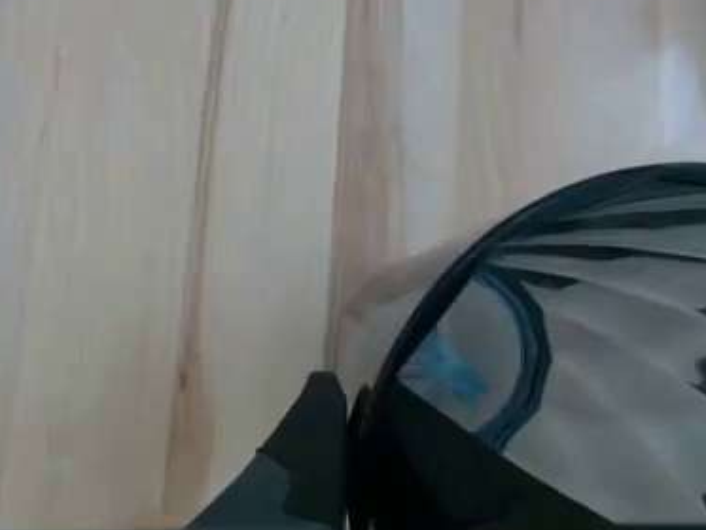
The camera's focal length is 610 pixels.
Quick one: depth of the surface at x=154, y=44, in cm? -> 19.6 centimetres
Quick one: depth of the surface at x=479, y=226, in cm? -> 22.8 centimetres
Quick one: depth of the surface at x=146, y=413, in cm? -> 17.8 centimetres
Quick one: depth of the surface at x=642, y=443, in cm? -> 14.6 centimetres
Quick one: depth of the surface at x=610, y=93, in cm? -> 26.0 centimetres
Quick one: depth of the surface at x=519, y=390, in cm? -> 15.7 centimetres
